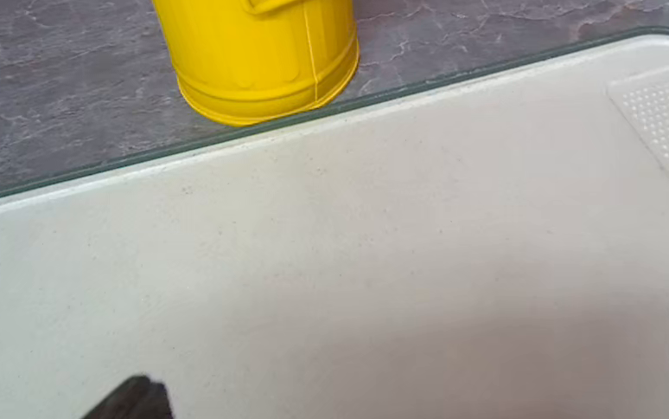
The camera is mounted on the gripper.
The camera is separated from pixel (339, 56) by 27.4 centimeters.
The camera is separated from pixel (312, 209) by 25.1 centimeters.
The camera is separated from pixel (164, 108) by 29.9 centimeters.
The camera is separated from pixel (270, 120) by 28.1 centimeters.
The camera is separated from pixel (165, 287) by 24.0 centimeters.
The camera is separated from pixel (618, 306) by 20.7 centimeters.
